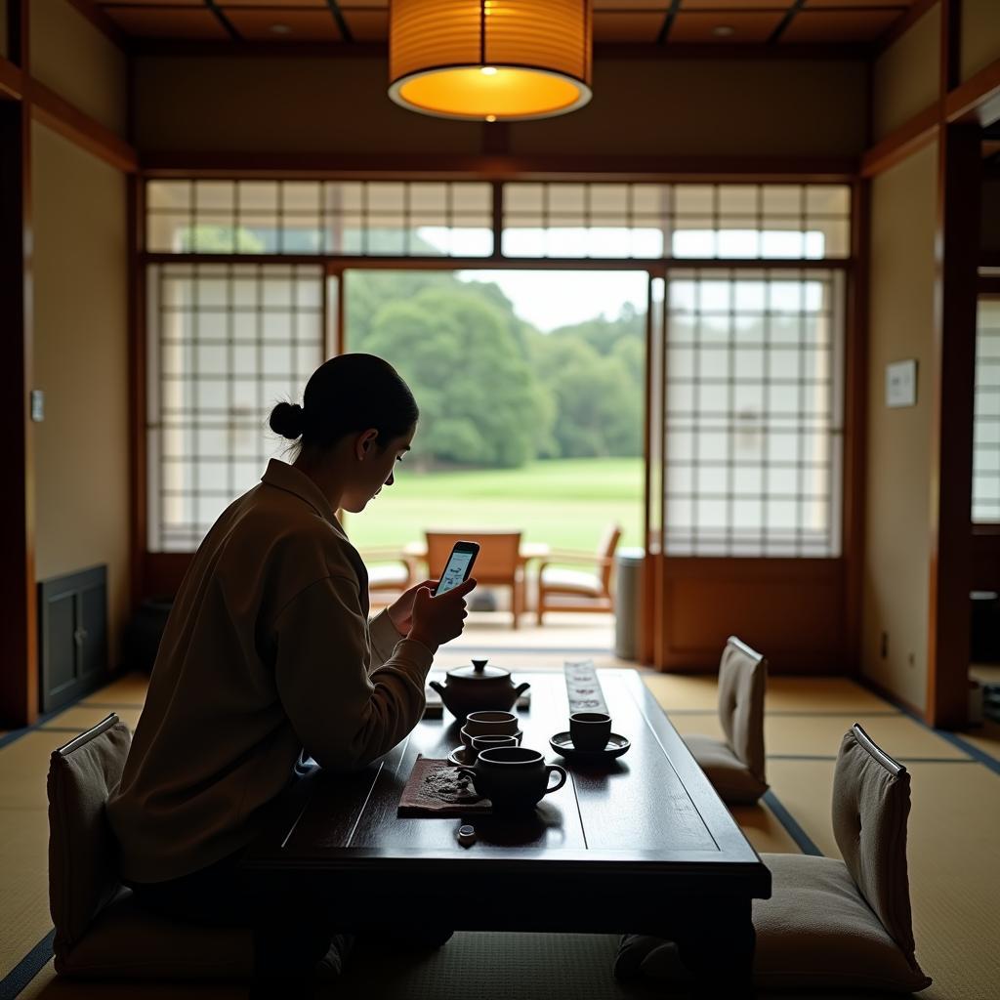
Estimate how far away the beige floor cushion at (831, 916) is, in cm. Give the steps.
Edges: (754, 981), (930, 981)
Real size: about 32.7 cm
Size in pixels = 930 - 754 = 176 px
Focal length: about 1120 px
Depth = focal length * real size / size in pixels = 1120 * 32.7 / 176 = 208.1 cm
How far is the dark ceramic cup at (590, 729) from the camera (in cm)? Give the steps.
Edges: (569, 731), (611, 731)
Real size: about 7.4 cm
Size in pixels = 611 - 569 = 42 px
Depth = focal length * real size / size in pixels = 1120 * 7.4 / 42 = 197.3 cm
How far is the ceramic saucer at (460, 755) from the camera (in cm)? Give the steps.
Edges: (446, 755), (476, 755)
Real size: about 5.1 cm
Size in pixels = 476 - 446 = 30 px
Depth = focal length * real size / size in pixels = 1120 * 5.1 / 30 = 190.4 cm
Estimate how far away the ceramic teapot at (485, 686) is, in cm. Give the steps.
Edges: (441, 699), (529, 684)
Real size: about 18.4 cm
Size in pixels = sqrt((529 - 441)^2 + (699 - 684)^2) = 89 px
Depth = focal length * real size / size in pixels = 1120 * 18.4 / 89 = 231.6 cm
